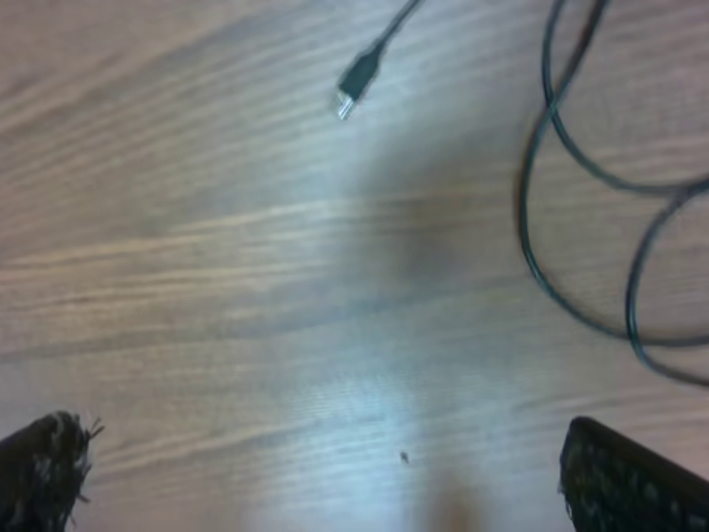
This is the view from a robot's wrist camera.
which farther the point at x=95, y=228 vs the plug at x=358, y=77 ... The point at x=95, y=228
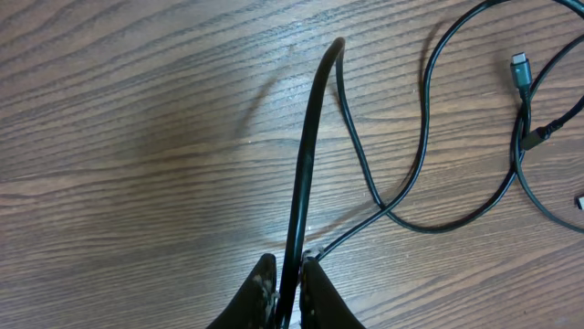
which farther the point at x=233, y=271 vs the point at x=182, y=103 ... The point at x=233, y=271
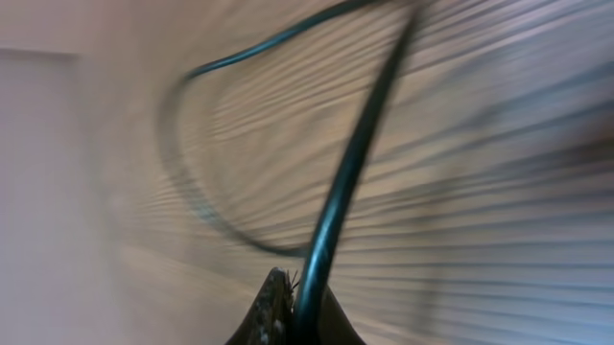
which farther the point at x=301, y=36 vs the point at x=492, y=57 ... The point at x=301, y=36
